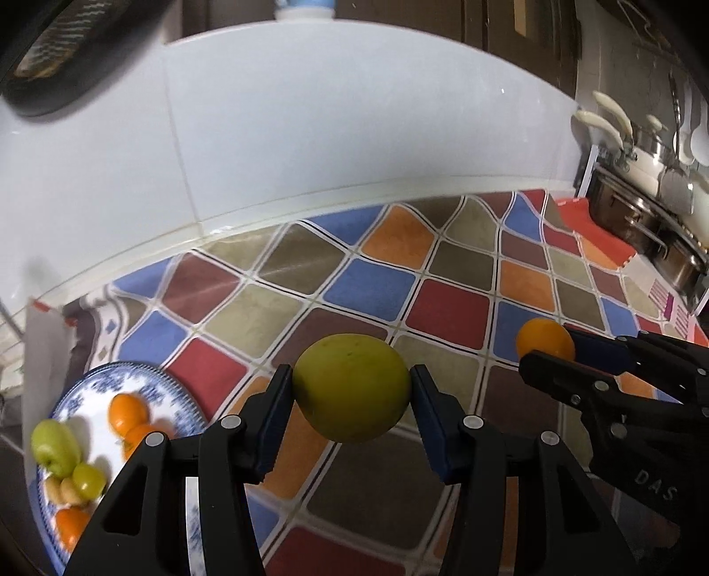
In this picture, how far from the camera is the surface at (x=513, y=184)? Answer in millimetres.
353 mm

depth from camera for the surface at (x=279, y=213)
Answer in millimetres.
259 mm

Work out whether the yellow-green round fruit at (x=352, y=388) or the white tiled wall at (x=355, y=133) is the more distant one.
the white tiled wall

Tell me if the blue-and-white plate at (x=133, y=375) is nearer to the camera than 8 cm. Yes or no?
no

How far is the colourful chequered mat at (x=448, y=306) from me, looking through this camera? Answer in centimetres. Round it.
23 cm

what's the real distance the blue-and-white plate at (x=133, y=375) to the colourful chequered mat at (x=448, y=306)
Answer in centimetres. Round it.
28 cm

